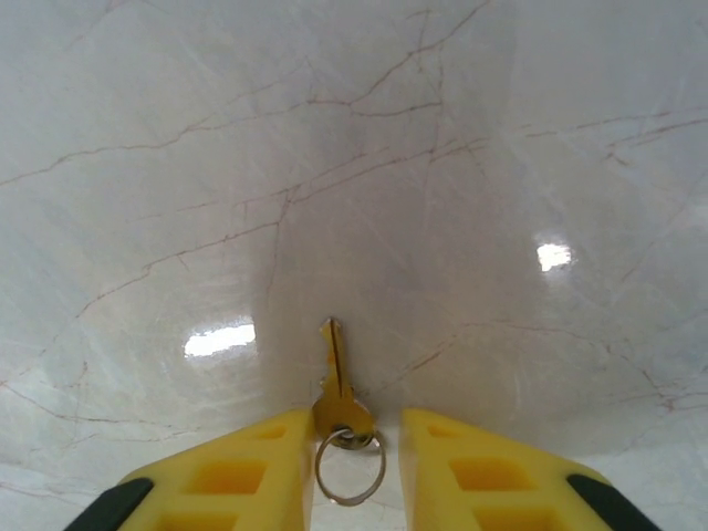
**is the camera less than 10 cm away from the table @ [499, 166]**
yes

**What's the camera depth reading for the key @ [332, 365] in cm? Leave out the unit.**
8.4

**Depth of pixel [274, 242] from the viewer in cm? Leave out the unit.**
7.7

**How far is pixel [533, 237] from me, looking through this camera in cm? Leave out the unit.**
7.1

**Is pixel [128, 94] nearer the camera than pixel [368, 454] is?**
yes

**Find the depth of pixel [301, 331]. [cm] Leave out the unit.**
8.3

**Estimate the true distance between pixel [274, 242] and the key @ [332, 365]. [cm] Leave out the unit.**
2.7

